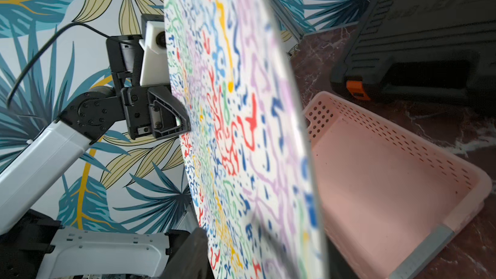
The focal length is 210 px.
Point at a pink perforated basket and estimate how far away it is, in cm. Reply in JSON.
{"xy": [402, 193], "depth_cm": 32.0}
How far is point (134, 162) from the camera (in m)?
0.669
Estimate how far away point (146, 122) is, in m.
0.275
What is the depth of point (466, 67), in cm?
29.2
